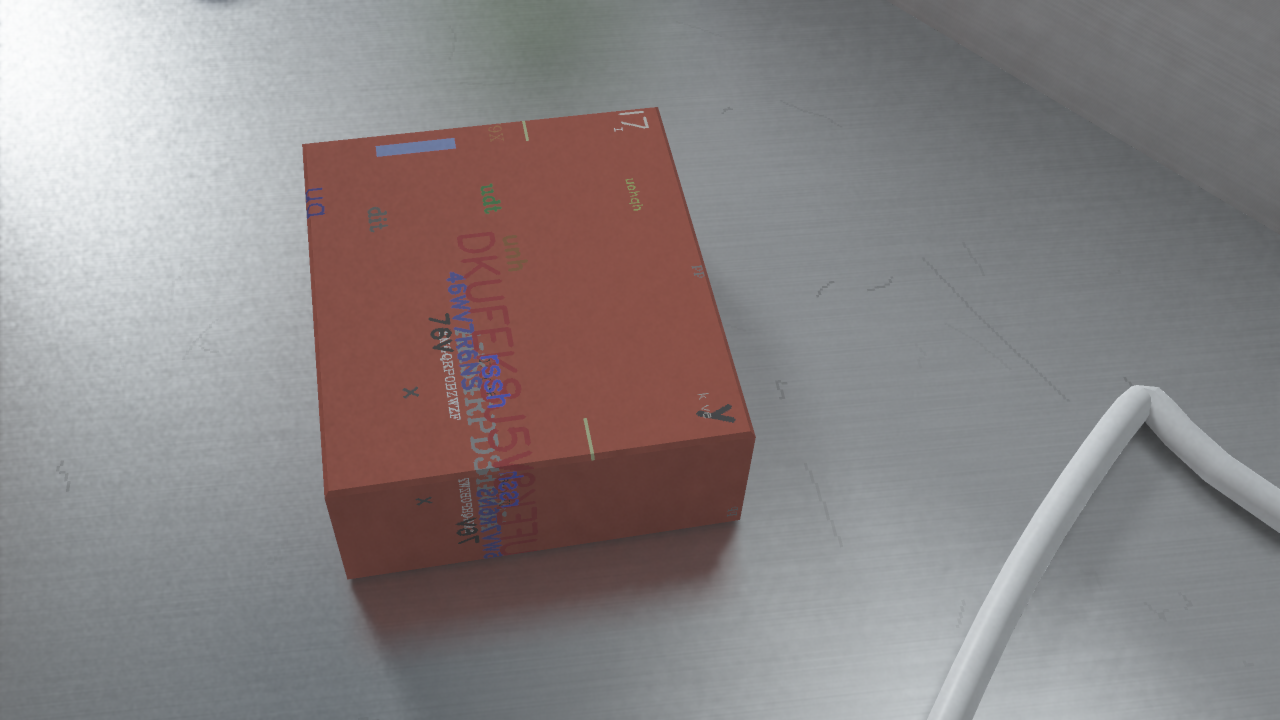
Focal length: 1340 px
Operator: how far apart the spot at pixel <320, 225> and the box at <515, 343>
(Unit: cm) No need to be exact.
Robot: 5
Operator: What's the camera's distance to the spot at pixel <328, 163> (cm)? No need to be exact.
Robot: 26
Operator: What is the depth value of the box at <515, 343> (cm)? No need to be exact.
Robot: 23
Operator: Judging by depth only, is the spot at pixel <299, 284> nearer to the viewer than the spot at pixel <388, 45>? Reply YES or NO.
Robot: YES
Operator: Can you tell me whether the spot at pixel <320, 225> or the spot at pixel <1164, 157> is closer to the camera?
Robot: spot at pixel <320, 225>
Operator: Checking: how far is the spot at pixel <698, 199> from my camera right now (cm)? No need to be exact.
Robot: 30
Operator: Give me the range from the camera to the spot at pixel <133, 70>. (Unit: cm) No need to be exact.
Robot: 32
